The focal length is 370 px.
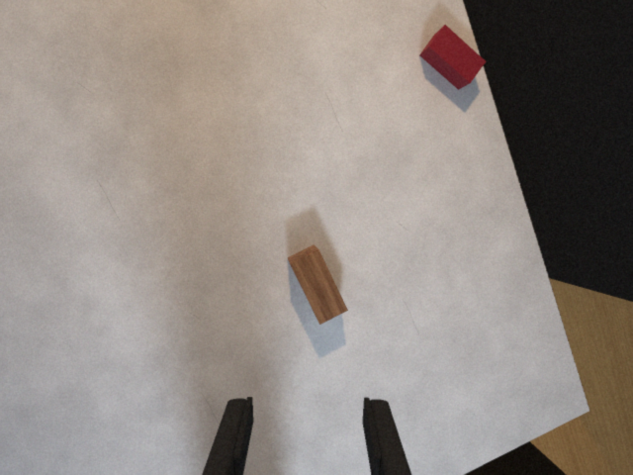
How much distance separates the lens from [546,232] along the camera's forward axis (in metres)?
0.799

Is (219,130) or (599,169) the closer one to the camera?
(219,130)

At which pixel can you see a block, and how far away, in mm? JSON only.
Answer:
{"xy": [317, 284], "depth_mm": 366}

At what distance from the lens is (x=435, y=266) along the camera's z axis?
0.422 meters

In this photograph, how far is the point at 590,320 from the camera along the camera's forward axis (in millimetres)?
1190

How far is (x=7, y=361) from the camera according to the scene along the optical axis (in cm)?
36.8

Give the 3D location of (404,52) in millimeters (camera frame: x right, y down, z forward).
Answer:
(91, -193, 392)

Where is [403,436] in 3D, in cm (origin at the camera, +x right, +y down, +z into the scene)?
(10.1, 23.3, 43.8)

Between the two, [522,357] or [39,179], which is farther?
[522,357]

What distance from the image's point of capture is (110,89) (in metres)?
0.355

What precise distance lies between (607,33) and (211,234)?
0.598 meters

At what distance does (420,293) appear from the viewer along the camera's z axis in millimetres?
423

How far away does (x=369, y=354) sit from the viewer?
0.421m

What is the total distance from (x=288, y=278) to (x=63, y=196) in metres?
0.231

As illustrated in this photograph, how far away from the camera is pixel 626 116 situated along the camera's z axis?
0.540m

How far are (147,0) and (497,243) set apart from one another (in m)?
0.440

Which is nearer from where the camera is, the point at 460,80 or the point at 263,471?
the point at 460,80

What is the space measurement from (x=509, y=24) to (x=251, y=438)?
0.778 metres
